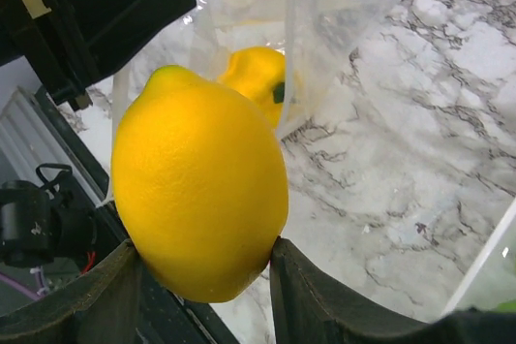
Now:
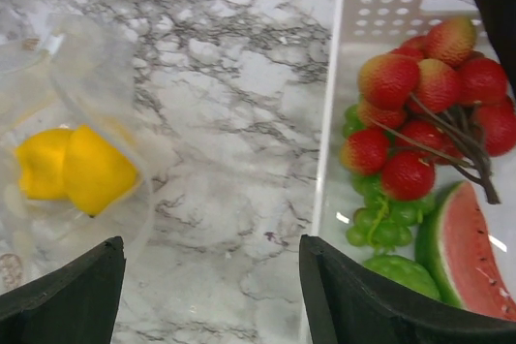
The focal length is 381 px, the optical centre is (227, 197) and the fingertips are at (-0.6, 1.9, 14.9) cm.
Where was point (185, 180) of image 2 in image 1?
[352, 139]
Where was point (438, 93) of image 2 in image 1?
out of view
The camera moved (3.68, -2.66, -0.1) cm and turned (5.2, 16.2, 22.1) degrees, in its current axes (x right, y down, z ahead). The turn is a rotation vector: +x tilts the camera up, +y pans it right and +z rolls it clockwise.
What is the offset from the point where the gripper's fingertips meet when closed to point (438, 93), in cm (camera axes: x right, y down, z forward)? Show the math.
Same point in image 1: out of view, so can't triangulate
Depth ≈ 25.6 cm
Right of the camera ≈ 14.3 cm
Down from the camera ≈ -7.1 cm
From the fingertips = (right, down, depth) − fingertips = (14.3, -7.1, 25.6) − (-0.6, 1.9, 14.9) = (14.9, -9.0, 10.7) cm
Between the fingers? no
